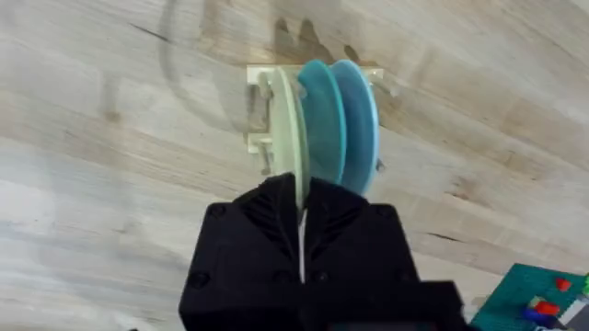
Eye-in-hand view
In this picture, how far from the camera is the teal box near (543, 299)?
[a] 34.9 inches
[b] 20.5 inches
[b]

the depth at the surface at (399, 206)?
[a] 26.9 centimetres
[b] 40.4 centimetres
[b]

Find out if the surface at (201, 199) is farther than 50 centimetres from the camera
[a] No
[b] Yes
[a]

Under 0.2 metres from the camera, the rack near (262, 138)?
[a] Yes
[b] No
[b]

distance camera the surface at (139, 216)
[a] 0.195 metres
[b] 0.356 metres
[b]

